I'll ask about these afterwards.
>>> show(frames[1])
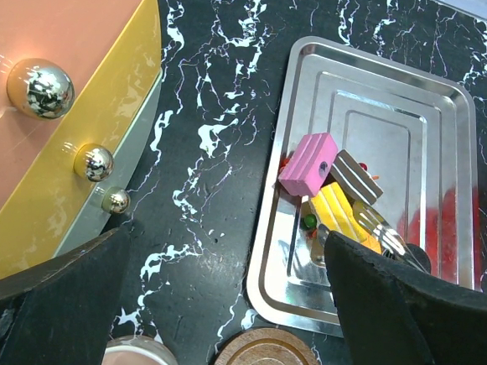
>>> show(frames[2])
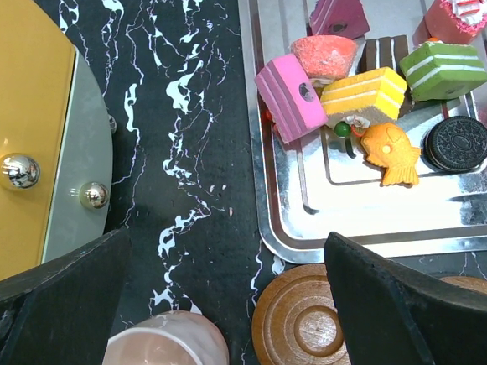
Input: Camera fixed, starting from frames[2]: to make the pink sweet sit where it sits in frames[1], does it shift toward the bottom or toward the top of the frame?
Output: toward the bottom
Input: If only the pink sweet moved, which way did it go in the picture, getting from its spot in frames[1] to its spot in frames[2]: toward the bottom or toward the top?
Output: toward the top
